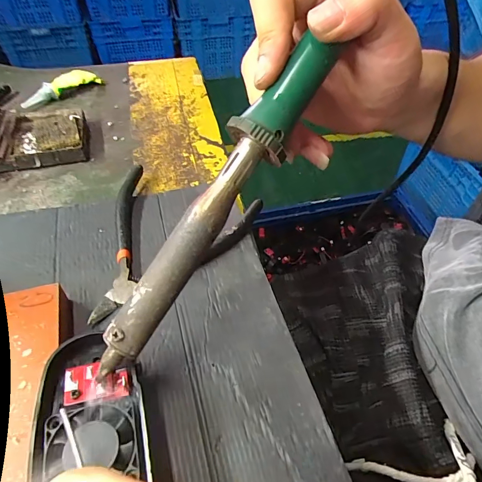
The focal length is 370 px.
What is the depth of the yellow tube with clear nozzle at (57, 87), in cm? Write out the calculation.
Edge pixels: (20, 106), (101, 78)
Actual size ≈ 10.0 cm
Apparent size = √((101 - 20)² + (106 - 78)²) = 86 px
Depth = focal length · actual size / apparent size = 370 · 10.0 / 86 = 43.0 cm
